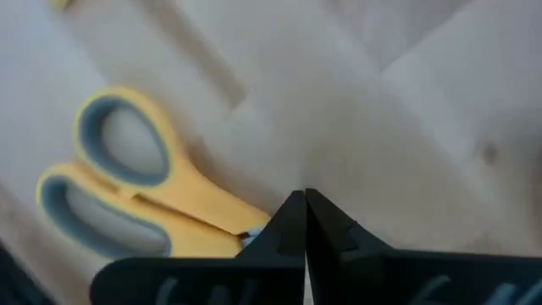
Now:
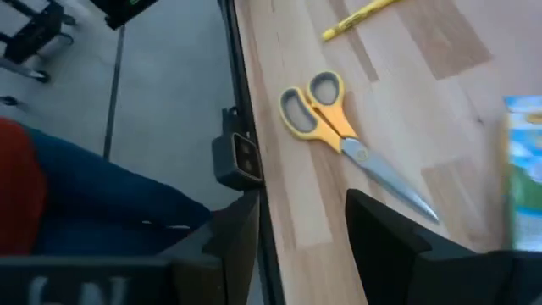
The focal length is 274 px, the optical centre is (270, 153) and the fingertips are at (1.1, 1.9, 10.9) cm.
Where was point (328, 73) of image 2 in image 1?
[114, 98]
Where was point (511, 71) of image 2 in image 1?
out of view
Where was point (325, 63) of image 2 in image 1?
[96, 71]
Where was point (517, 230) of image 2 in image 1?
out of view
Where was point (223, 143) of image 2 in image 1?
out of view
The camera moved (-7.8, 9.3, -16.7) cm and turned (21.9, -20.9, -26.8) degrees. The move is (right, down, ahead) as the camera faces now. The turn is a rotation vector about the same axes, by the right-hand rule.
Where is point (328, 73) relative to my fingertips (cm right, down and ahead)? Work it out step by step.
In image 1: (114, 98)
Lens distortion: small
Corrected for the turn = (114, 98) rotated by (-21.9, 20.9, 26.8) degrees = (241, 167)
Parallax in y = 167 - 73 = 94 px
Pixels from centre = 167 - 153 = 14 px
Depth = (focal length * move down - pixels from centre * move ahead) / parallax = (274 * 9.3 - 14 * (-16.7)) / 94 = (2548.2 - (-233.8)) / 94 = 2782 / 94 = 29.6 cm
Right of the camera = (x - centre x) * depth / focal length = (328 - 270) * 29.6 / 274 = 6.3 cm
Down from the camera = (y - centre y) * depth / focal length = (73 - 153) * 29.6 / 274 = -8.6 cm
From the fingertips = (right, down, depth) - fingertips = (6.3, -8.6, 29.6) - (1.1, 1.9, 10.9) = (5.2, -10.5, 18.7) cm
Would the fingertips close on that exact spot? no
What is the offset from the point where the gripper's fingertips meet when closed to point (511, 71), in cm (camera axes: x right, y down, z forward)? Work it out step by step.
In image 1: out of view, so can't triangulate
Estimated depth: about 22.9 cm
Right of the camera: about 20.4 cm
Down from the camera: about -7.0 cm
From the fingertips = (right, down, depth) - fingertips = (20.4, -7.0, 22.9) - (1.1, 1.9, 10.9) = (19.3, -8.9, 12.0) cm
Would the fingertips close on that exact spot? no
